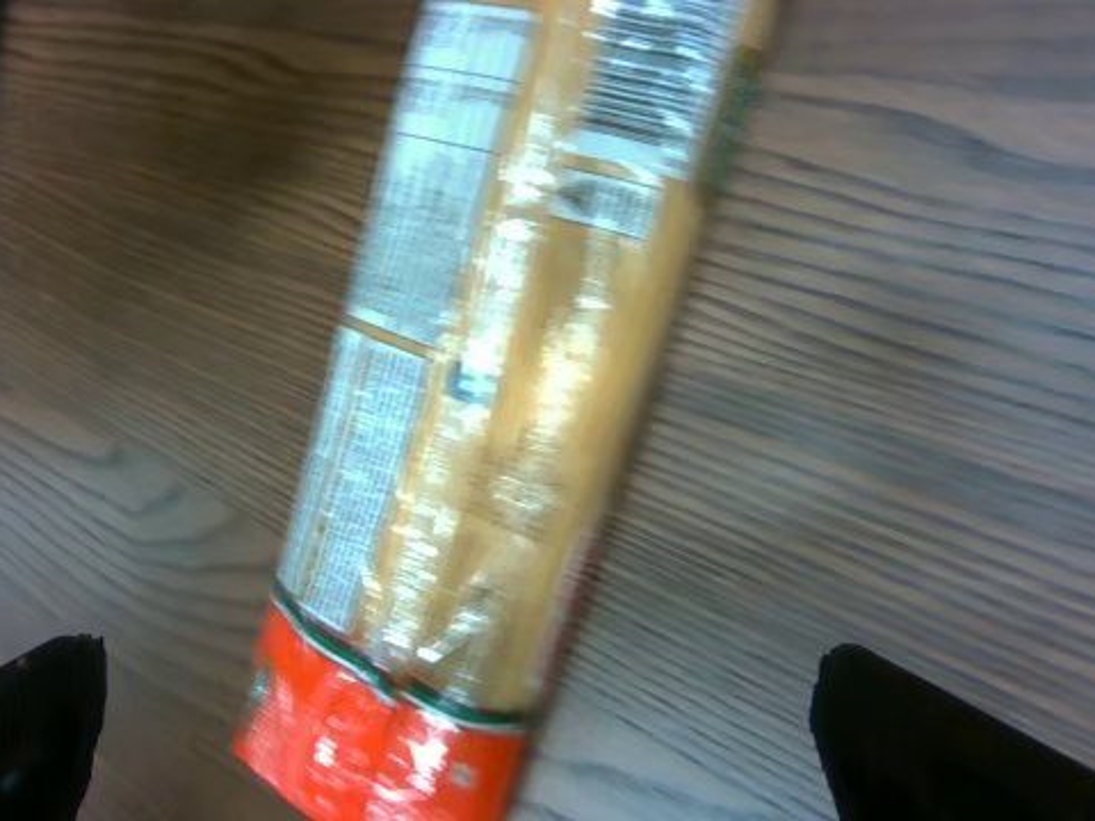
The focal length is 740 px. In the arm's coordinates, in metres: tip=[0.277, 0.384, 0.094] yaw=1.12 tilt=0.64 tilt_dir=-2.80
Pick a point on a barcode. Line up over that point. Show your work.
Barcode: at (664, 37)
Where the gripper would land: (657, 551)
Error right in the picture: about 0.008 m
Error up in the picture: about 0.114 m
Picture right, in the arm's axes = (cos(yaw), sin(yaw)) = (cos(1.12), sin(1.12)) = (0.436, 0.900)
Picture up, in the arm's axes = (-sin(yaw), cos(yaw)) = (-0.900, 0.436)
Move = error right * picture right + error up * picture up = 0.008 * (0.436, 0.900) + 0.114 * (-0.900, 0.436) = (-0.099, 0.057) m
Target = tip + move = (0.277, 0.384) + (-0.099, 0.057) = (0.178, 0.441) m
Length of the move = sqrt((-0.099)^2 + 0.057^2) = 0.114 m
Lined up before the move (within 0.02 m)? 0.114 >= 0.02, so no
